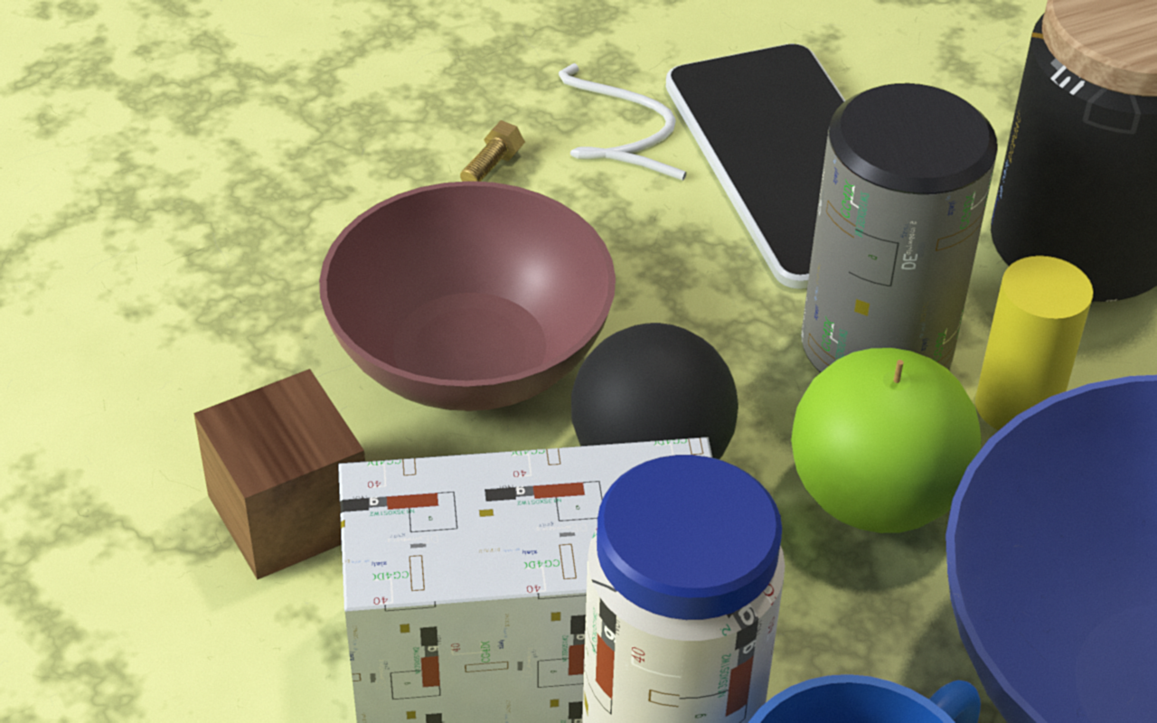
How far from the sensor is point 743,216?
0.94 m

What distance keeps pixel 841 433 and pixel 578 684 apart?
0.461 ft

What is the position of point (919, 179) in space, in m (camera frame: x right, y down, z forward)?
(0.130, -0.069, 0.781)

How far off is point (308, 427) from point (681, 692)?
217 mm

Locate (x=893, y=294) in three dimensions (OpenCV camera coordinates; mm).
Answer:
(126, -27, 821)

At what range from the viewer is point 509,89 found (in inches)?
39.70

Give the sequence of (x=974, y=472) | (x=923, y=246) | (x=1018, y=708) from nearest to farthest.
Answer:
(x=1018, y=708) < (x=974, y=472) < (x=923, y=246)

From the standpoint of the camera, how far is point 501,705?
2.416 ft

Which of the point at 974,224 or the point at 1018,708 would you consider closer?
the point at 1018,708

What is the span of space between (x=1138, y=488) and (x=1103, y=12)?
0.20m

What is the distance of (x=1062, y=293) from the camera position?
0.81 m

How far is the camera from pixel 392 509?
717mm

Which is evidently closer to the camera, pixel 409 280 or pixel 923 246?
pixel 923 246

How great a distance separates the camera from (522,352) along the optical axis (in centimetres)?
87.8

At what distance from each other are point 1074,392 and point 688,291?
0.20 m

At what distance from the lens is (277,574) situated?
0.80 metres

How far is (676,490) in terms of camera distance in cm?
63.0
